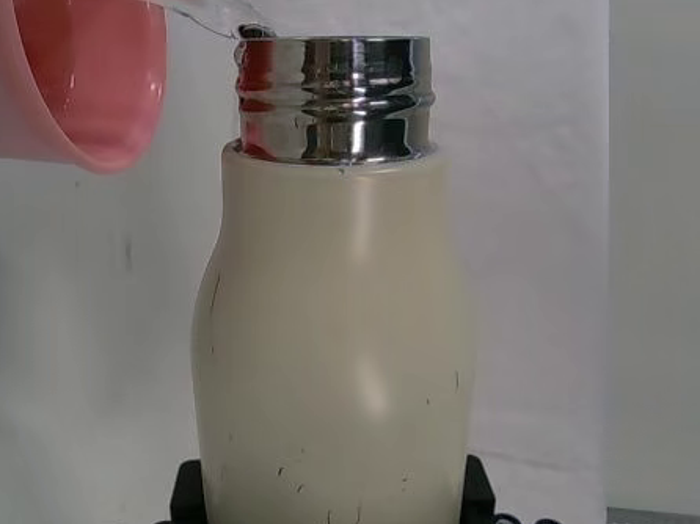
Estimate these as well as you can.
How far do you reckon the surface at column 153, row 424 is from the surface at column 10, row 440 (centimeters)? About 13.0cm.
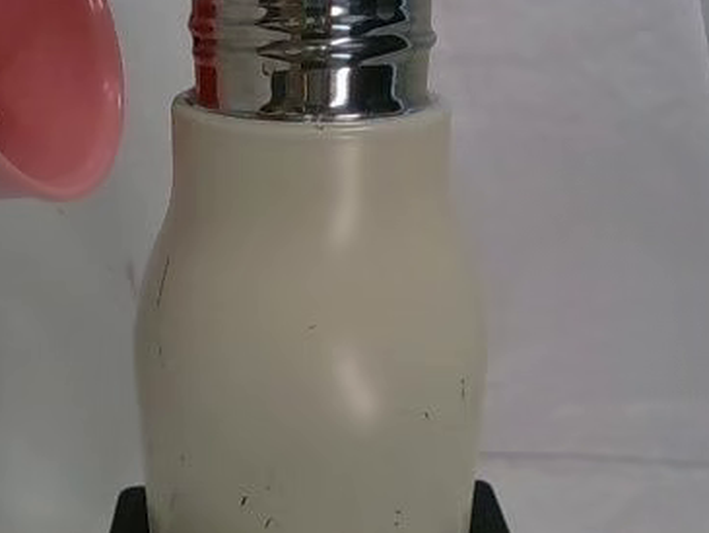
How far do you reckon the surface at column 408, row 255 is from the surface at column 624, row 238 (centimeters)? About 41.2cm.
